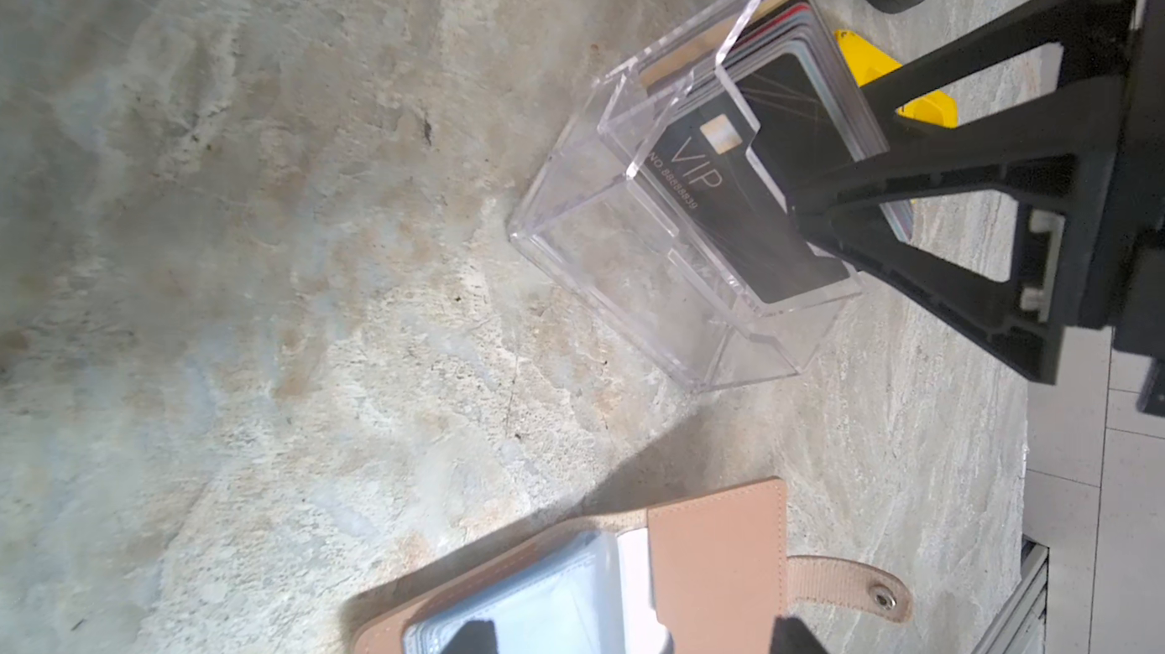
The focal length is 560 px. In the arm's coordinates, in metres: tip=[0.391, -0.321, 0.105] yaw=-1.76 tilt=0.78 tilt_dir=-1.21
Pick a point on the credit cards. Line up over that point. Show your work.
Credit cards: pixel (728, 173)
Spot straight below the gripper: (425, 484)
Error right in the image ~ 0.081 m
Error up in the image ~ 0.085 m
Image right, in the arm's axes = (cos(yaw), sin(yaw)) = (cos(-1.76), sin(-1.76)) = (-0.188, -0.982)
Image up, in the arm's axes = (-sin(yaw), cos(yaw)) = (0.982, -0.188)
Move = error right * image right + error up * image up = 0.081 * (-0.188, -0.982) + 0.085 * (0.982, -0.188) = (0.068, -0.096) m
Goal = tip + move = (0.391, -0.321) + (0.068, -0.096) = (0.459, -0.417) m
Length of the move = sqrt(0.068**2 + (-0.096)**2) = 0.118 m
Lined up already (within 0.02 m)? 0.118 >= 0.02, so no
